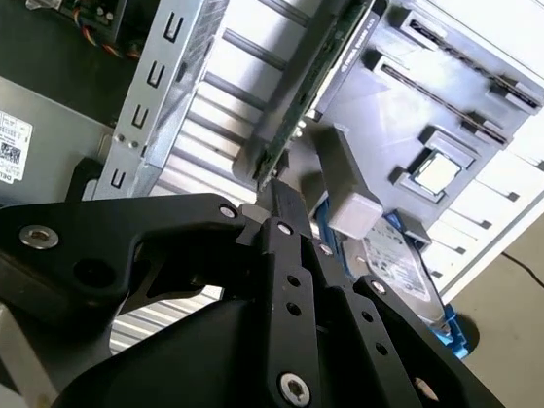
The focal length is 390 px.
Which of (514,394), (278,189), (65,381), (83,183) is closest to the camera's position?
(65,381)

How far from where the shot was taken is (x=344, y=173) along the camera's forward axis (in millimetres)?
281

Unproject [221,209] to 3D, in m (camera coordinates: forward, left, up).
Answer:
(0.119, 0.016, -0.002)

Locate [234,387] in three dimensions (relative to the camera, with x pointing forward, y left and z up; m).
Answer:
(0.065, 0.007, -0.031)

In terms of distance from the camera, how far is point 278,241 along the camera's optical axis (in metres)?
0.109

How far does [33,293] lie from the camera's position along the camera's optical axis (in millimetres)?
63

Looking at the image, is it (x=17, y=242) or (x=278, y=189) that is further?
(x=278, y=189)

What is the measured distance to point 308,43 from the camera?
0.325 meters

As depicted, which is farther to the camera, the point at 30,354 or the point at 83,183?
the point at 83,183

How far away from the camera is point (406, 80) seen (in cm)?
31.7

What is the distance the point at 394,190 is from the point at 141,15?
0.949ft

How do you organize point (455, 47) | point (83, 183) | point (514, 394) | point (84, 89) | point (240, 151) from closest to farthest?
point (83, 183)
point (84, 89)
point (455, 47)
point (240, 151)
point (514, 394)

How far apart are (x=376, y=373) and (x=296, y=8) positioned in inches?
12.14

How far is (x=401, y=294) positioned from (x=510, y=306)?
1595 mm

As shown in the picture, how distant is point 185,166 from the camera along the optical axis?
0.385m

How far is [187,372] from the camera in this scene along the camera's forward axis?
2.48 inches

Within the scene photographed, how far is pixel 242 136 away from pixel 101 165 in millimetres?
175

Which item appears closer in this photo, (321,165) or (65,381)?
(65,381)

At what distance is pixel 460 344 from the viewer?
28.4cm

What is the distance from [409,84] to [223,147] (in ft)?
0.573

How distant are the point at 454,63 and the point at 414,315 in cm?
29.0

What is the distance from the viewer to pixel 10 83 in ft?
0.628

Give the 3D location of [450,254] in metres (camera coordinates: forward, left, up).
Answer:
(0.441, -0.204, -0.058)
